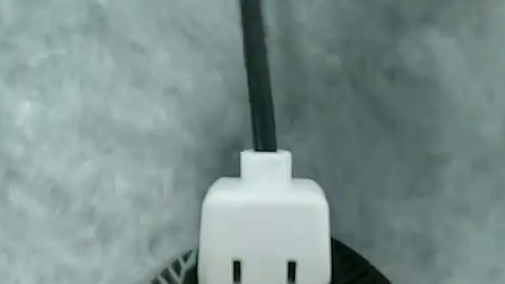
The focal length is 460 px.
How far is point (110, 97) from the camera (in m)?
0.12
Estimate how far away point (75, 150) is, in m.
0.12
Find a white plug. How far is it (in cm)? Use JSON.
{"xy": [263, 268], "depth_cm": 10.7}
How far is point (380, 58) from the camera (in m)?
0.13
